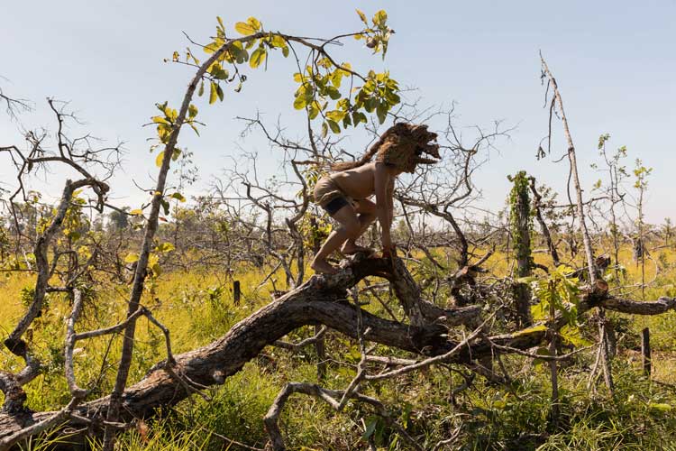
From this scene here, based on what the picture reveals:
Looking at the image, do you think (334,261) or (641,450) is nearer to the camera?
(641,450)

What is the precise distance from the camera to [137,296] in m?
2.26

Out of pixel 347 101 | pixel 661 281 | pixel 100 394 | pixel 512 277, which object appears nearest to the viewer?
pixel 347 101

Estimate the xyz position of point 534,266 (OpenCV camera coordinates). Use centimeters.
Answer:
(251, 52, 543)

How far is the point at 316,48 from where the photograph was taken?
8.14ft

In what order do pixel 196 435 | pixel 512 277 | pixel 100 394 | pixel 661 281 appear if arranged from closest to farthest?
pixel 196 435 < pixel 100 394 < pixel 512 277 < pixel 661 281

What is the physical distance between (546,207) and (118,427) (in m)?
5.22

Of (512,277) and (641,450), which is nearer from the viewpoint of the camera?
(641,450)

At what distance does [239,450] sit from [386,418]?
44.7 inches

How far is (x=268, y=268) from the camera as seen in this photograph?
11.1m

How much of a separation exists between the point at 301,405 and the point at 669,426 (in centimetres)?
287

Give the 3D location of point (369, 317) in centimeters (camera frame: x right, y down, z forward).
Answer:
(25, 72, 332)

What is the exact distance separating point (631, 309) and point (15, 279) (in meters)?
10.9

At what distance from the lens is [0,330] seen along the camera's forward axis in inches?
197

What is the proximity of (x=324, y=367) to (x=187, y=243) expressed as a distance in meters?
6.64

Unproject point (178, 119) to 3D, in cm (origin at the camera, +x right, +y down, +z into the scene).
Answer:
(-84, -56, 225)

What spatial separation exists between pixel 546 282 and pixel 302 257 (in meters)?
2.54

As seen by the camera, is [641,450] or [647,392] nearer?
[641,450]

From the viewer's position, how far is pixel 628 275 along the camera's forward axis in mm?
8648

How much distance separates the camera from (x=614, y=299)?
3520 millimetres

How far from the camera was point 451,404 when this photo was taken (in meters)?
3.39

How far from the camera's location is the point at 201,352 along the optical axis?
3.30 meters

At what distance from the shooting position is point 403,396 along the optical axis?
3883 mm
